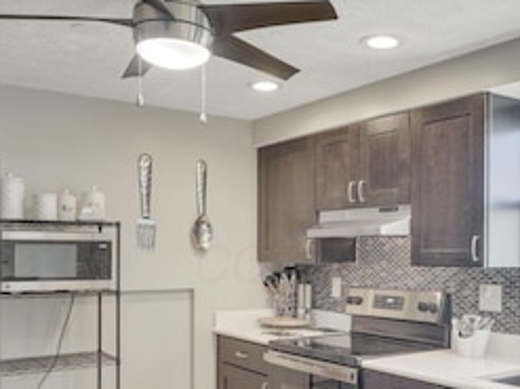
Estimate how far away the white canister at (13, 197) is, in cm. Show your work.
Edge pixels: (13, 174), (13, 219)
Physical span ≈ 22.4 cm
Span in the image = 219 − 174 = 45 px
Focal length ≈ 640 px
Distance = focal length × physical span / span in the image = 640 × 22.4 / 45 = 318.6 cm
